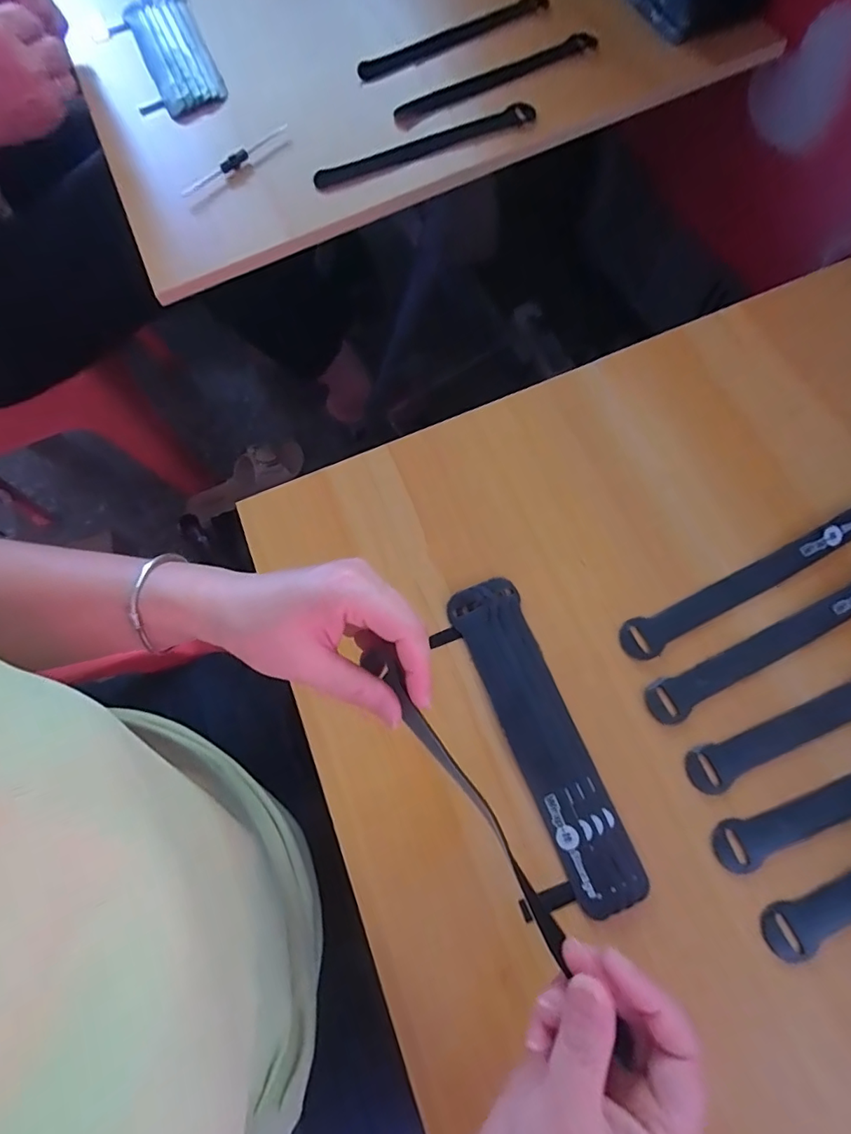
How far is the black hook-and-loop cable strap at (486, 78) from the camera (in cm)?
47.8
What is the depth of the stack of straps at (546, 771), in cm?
32.2
